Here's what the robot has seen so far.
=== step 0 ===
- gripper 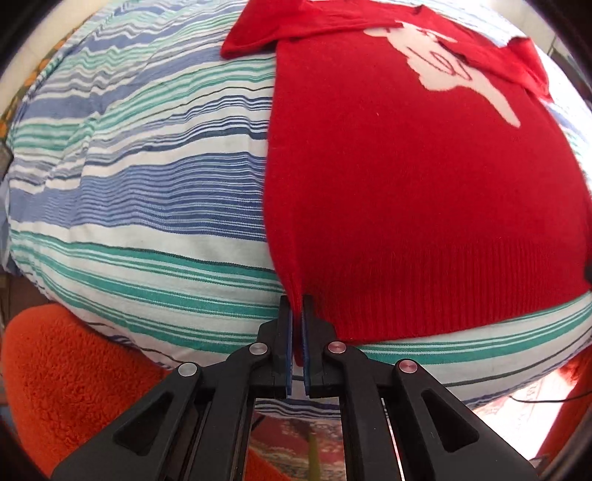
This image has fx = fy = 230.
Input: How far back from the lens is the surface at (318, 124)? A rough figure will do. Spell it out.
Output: thirteen centimetres
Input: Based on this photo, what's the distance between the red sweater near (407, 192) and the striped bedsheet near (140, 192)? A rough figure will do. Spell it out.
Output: seventeen centimetres
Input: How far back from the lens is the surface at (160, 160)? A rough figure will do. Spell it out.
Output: fourteen centimetres
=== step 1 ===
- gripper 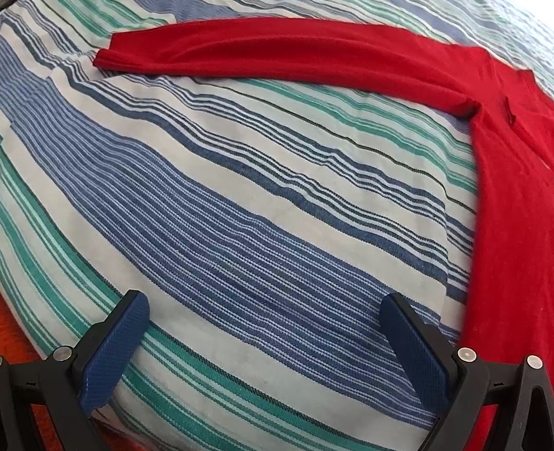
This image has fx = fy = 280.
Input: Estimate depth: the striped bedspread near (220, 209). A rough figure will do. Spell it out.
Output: fourteen centimetres
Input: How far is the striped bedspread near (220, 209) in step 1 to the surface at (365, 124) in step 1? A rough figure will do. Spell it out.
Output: eleven centimetres
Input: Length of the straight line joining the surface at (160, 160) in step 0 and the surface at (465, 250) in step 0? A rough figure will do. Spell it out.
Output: twenty-one centimetres
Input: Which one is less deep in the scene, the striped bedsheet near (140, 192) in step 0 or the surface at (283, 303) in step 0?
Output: the surface at (283, 303) in step 0
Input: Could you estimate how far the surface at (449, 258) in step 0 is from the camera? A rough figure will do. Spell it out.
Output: ten centimetres
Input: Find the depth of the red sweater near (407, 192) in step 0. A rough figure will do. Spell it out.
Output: eleven centimetres
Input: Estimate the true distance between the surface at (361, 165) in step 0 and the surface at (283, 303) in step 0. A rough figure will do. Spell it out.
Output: eight centimetres
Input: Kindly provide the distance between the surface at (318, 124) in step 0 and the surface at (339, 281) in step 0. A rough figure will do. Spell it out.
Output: ten centimetres
